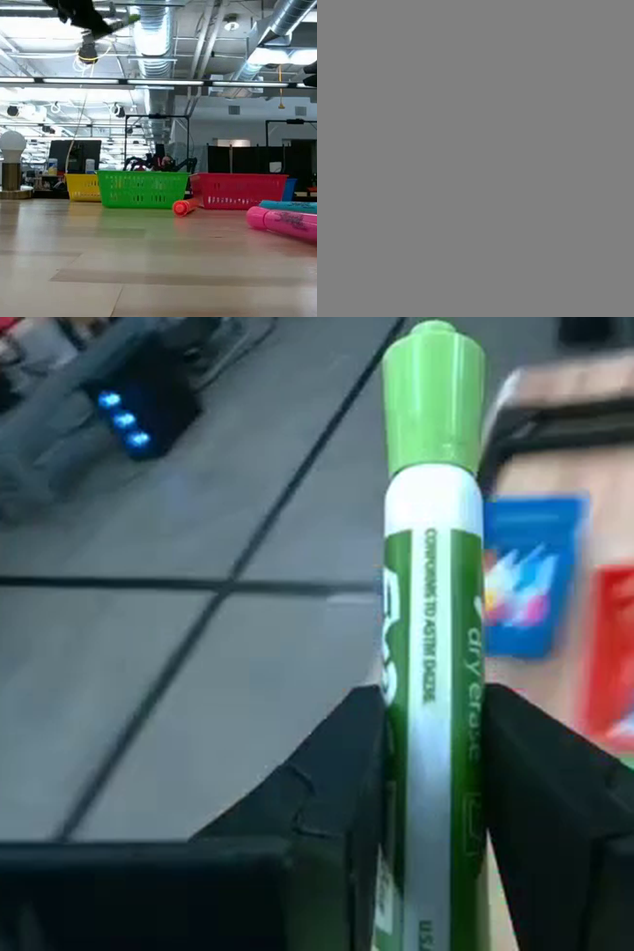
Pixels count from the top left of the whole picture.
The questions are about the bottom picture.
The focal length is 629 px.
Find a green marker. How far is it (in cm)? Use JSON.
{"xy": [429, 644], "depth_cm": 9.4}
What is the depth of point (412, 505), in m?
0.101
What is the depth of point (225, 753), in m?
1.780
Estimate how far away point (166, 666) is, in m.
2.157
